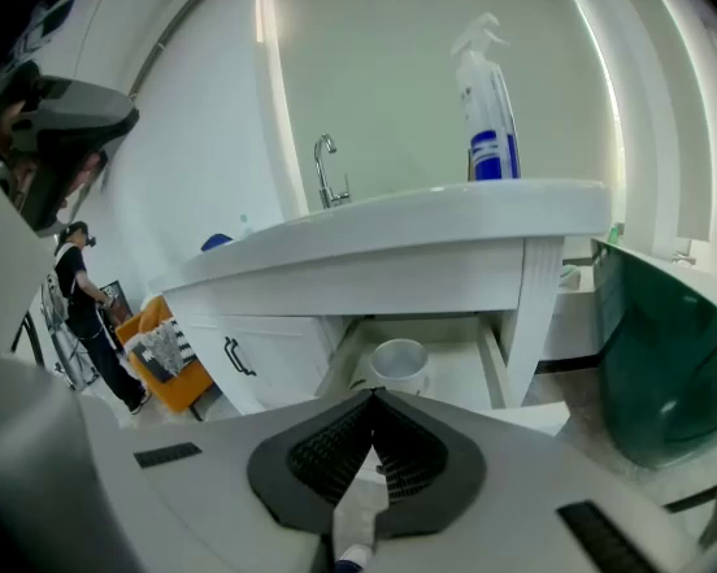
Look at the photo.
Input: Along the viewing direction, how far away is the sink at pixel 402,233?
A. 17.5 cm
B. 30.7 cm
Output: A.
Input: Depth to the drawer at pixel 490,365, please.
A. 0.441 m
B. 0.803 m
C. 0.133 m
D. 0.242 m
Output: D.
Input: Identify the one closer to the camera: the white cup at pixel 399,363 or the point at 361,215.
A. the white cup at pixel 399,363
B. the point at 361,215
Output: B.
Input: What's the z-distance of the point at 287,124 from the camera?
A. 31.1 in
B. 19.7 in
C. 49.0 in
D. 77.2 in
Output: A.
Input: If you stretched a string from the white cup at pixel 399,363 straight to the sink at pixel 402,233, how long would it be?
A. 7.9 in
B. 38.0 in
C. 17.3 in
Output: A.
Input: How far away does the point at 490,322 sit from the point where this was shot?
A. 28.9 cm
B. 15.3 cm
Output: A.
